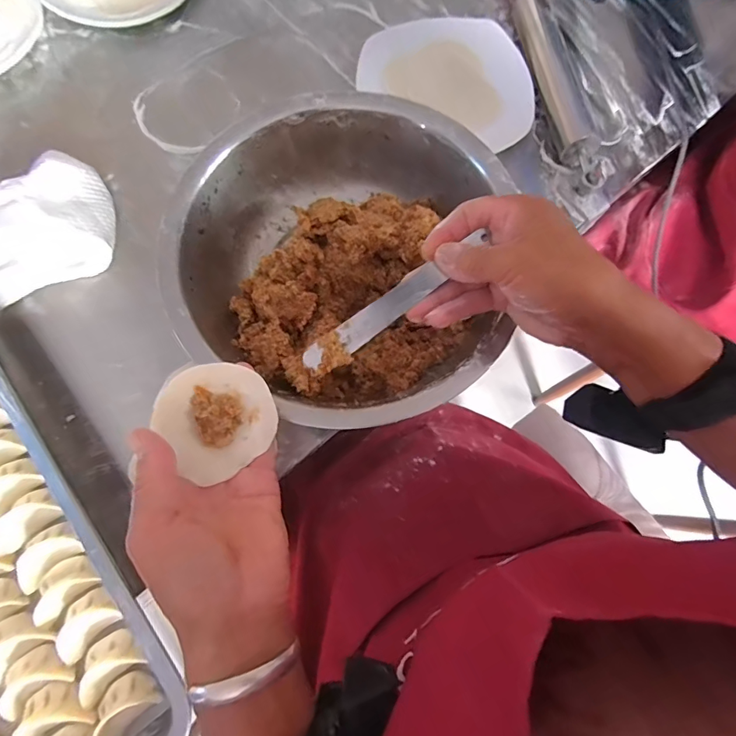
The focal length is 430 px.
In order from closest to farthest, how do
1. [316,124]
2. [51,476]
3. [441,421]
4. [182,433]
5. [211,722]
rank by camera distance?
1. [211,722]
2. [182,433]
3. [51,476]
4. [316,124]
5. [441,421]

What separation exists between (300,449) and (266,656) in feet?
0.578

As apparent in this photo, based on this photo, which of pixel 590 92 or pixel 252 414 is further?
pixel 590 92

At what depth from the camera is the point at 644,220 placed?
54.9 centimetres

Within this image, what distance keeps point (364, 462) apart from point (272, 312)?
183 mm

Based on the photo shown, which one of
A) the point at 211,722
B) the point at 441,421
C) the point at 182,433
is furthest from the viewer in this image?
the point at 441,421

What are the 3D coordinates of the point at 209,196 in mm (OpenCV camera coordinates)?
(-134, -146, 363)

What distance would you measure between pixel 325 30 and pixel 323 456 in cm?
49.2

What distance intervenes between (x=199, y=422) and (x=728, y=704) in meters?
0.285

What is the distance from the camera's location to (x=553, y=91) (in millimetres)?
444

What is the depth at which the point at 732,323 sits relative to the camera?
0.516m

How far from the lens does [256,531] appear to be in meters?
0.241

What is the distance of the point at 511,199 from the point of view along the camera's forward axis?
267 millimetres

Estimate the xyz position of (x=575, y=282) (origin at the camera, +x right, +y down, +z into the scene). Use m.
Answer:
(0.116, -0.048, 0.239)

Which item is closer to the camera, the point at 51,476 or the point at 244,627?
the point at 244,627

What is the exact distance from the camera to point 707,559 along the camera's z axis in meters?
0.215

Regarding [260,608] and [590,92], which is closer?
[260,608]

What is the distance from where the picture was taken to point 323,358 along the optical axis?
303 mm

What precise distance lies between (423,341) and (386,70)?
0.299 m

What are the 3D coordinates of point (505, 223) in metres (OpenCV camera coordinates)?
(0.086, -0.091, 0.268)

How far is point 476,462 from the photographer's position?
404mm

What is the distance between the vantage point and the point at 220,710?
210mm

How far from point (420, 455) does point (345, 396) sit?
0.110m
